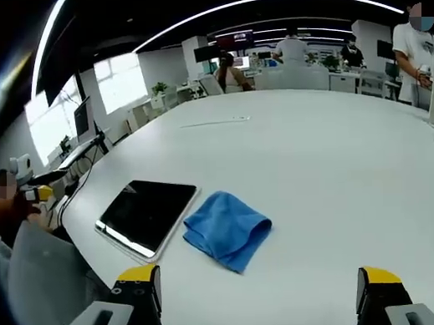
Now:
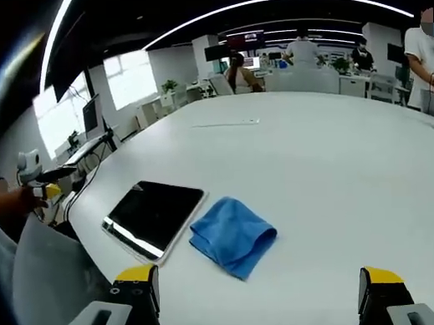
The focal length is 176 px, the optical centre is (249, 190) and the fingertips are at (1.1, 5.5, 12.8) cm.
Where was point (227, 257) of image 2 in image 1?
[223, 251]
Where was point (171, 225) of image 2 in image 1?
[165, 223]
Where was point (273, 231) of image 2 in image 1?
[267, 222]
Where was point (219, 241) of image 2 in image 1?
[212, 235]
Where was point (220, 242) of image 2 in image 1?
[213, 237]
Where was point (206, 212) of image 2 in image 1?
[200, 207]
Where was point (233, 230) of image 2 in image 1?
[226, 224]
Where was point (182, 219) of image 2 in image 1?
[175, 216]
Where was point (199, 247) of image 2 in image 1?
[193, 242]
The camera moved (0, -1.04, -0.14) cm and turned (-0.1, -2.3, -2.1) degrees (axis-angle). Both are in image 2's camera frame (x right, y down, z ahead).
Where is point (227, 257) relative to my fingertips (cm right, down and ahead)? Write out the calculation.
In image 1: (223, 251)
Lens distortion: small
Without the rotation = (223, 251) rotated by (0.1, 2.3, 2.1) degrees = (228, 249)
Shift in y = 249 − 257 = -8 px, too small to triangulate
Estimated depth ≈ 19.5 cm
Right of the camera ≈ -2.5 cm
Down from the camera ≈ 7.9 cm
Offset = (right, down, depth) − fingertips = (-2.5, 7.9, 19.5) − (1.1, 5.5, 12.8) = (-3.6, 2.4, 6.7) cm
Would closing now pinch that exact spot? no
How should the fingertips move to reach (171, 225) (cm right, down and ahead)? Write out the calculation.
In image 1: (165, 223)
Lens distortion: too large to triangulate
Estimated depth ≈ 26.0 cm
Right of the camera ≈ -12.4 cm
Down from the camera ≈ 5.5 cm
Offset = (right, down, depth) − fingertips = (-12.4, 5.5, 26.0) − (1.1, 5.5, 12.8) = (-13.5, 0.0, 13.2) cm
Would closing now pinch that exact spot? no
